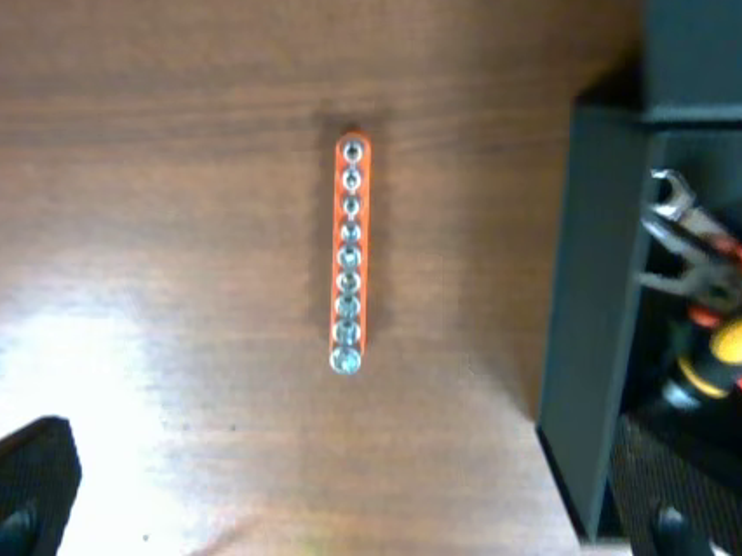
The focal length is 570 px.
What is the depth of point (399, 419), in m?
0.323
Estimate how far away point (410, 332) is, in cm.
30.5
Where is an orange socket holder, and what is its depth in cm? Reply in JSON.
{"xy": [349, 349], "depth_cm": 28.9}
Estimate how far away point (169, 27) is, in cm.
26.3
